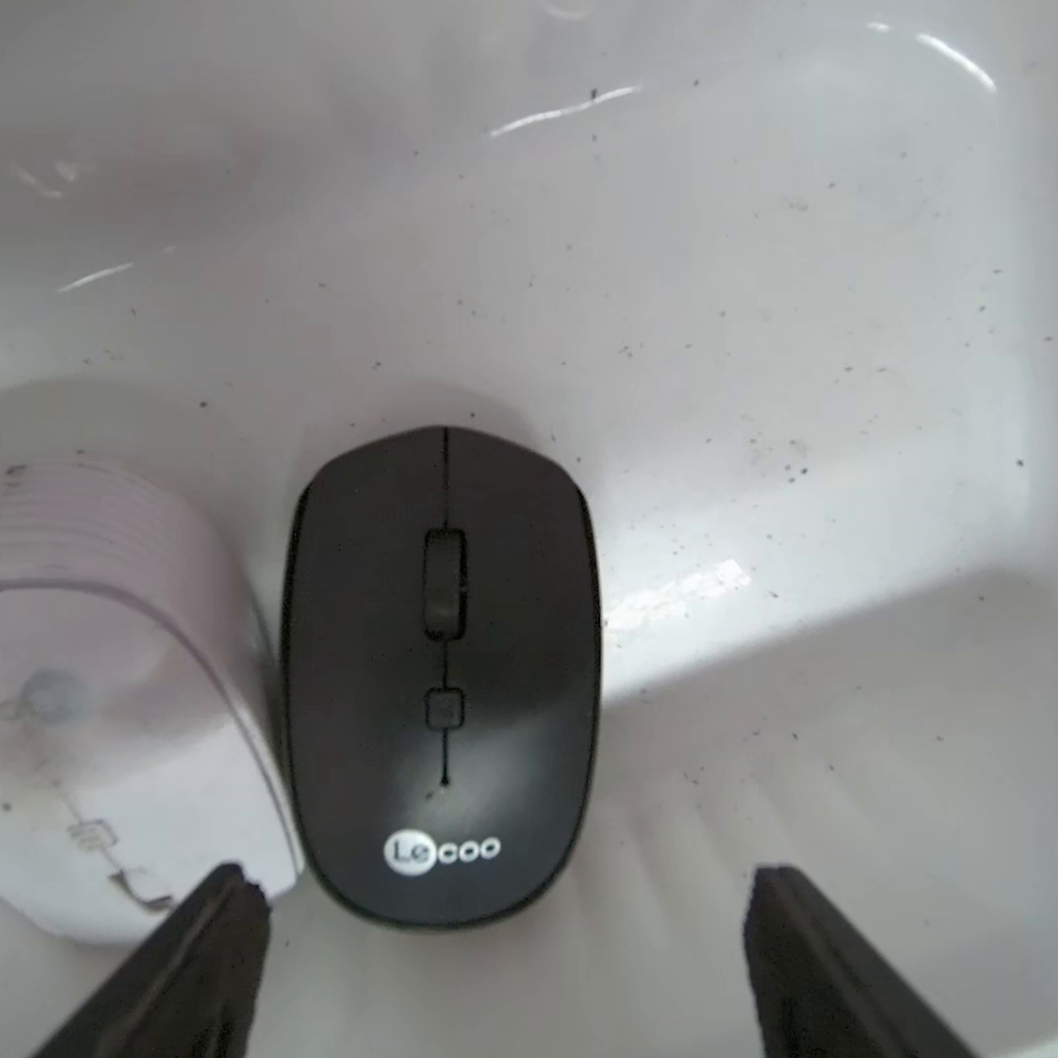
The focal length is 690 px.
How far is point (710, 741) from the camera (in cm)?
15.7
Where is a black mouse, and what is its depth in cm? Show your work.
Position in the image: (442, 626)
Edges: (441, 427), (441, 927)
Size in pixels = 927 − 427 = 500 px
Physical size ≈ 8.3 cm
Distance from the camera = focal length × physical size ÷ size in pixels = 690 × 8.3 ÷ 500 = 11.5 cm
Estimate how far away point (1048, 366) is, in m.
0.131
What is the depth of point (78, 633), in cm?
10.5
